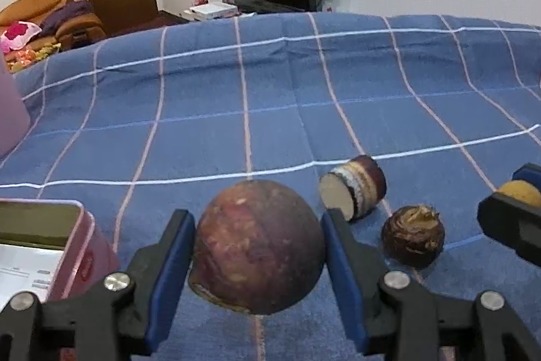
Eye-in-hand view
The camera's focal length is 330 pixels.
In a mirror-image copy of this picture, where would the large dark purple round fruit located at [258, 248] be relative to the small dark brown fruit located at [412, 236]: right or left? Right.
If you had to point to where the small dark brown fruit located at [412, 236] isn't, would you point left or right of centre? Left.
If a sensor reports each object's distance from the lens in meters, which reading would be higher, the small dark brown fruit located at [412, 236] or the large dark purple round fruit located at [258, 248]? The small dark brown fruit.
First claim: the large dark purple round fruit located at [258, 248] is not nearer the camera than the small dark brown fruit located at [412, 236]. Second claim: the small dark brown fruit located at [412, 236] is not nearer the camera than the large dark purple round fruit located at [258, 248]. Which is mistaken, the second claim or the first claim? The first claim.
